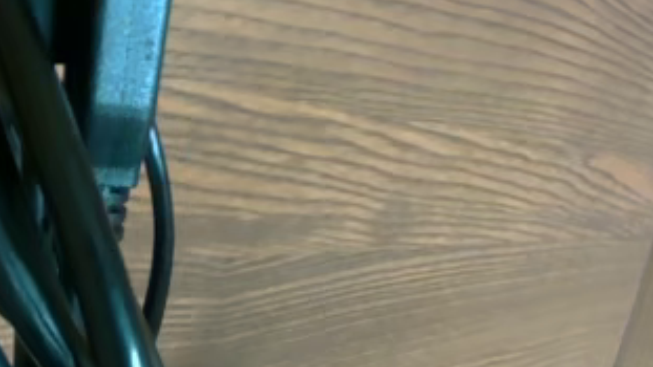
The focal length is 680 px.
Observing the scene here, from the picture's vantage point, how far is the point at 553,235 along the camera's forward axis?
59.5 centimetres

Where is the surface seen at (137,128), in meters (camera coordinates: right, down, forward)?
(-0.024, -0.007, 0.085)

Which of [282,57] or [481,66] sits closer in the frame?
[282,57]

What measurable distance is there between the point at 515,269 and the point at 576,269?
0.131 meters

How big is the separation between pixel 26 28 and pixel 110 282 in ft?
0.100

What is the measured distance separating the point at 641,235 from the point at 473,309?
1.135ft

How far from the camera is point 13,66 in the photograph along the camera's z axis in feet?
0.239

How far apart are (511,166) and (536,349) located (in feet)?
0.685

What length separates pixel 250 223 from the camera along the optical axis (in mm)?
312

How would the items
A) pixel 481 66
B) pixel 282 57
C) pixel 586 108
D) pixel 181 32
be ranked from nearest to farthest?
pixel 181 32, pixel 282 57, pixel 481 66, pixel 586 108

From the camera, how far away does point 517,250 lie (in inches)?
21.55

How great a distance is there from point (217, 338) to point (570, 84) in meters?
0.354

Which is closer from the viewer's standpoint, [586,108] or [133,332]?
[133,332]

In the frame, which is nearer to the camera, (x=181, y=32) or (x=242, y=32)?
(x=181, y=32)

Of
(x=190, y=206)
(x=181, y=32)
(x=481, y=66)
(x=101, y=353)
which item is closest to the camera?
(x=101, y=353)

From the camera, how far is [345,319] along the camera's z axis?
1.281 feet

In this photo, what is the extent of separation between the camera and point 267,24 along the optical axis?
0.295 metres

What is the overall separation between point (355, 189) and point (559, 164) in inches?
10.11

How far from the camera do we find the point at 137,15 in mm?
83

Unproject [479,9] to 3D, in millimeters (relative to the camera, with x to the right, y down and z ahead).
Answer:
(84, -97, 425)

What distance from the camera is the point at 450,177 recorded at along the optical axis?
0.443 metres

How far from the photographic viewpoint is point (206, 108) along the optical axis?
0.912ft

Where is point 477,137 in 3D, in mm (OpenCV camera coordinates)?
(91, -27, 459)
